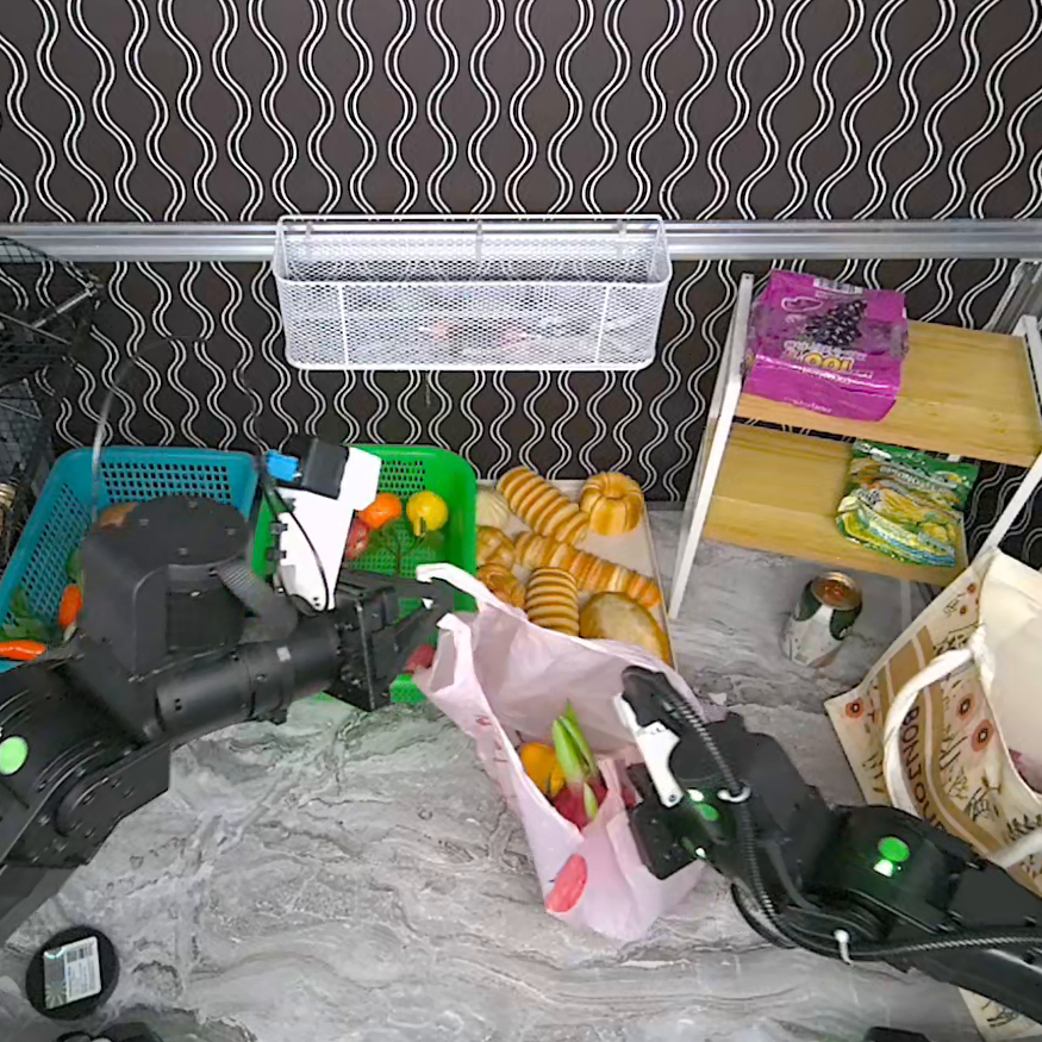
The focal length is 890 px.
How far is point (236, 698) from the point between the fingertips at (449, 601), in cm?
16.4
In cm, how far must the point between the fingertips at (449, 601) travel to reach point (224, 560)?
20.3
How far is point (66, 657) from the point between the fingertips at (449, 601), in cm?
23.0
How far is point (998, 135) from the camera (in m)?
0.884
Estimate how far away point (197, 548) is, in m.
0.389
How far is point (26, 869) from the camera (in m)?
0.381
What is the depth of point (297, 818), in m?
0.944
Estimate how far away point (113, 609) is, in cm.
38.2
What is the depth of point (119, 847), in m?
0.926
